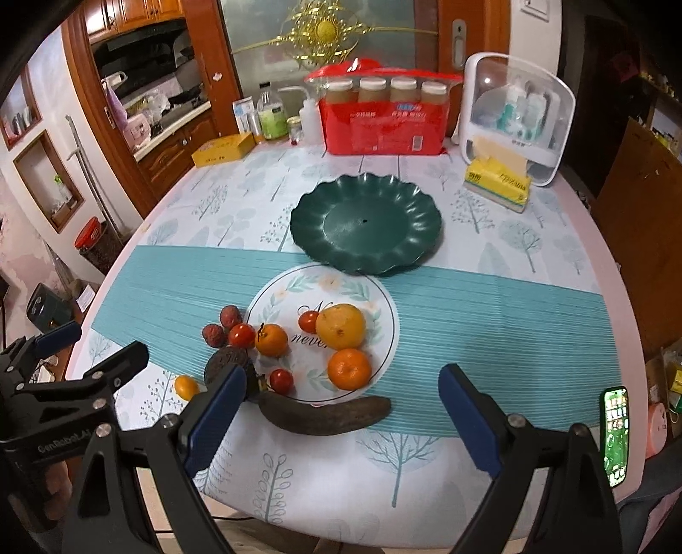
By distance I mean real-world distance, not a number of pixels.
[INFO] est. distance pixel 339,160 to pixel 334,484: 60.2cm
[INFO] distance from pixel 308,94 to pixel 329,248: 46.0cm
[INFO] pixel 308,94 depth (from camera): 51.3cm
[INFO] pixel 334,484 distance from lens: 21.5cm
